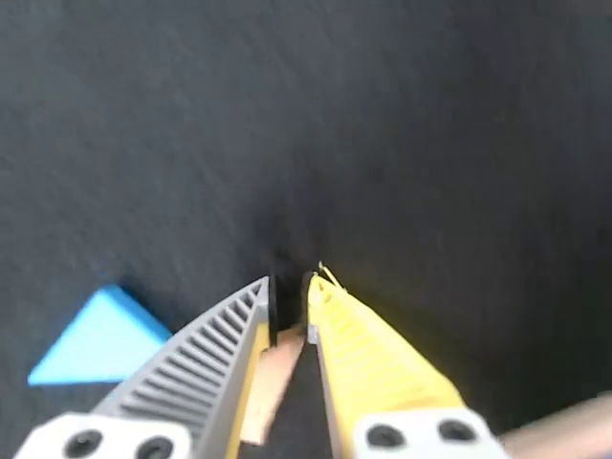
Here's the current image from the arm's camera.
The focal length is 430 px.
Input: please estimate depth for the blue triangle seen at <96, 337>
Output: roughly 11.5 cm
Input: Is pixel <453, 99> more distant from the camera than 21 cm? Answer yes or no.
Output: no
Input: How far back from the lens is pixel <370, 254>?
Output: roughly 11.9 cm
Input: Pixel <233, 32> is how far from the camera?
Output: roughly 11.0 cm
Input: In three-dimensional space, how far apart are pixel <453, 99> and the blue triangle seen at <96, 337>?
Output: roughly 11.2 cm
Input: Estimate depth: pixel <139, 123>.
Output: roughly 11.3 cm
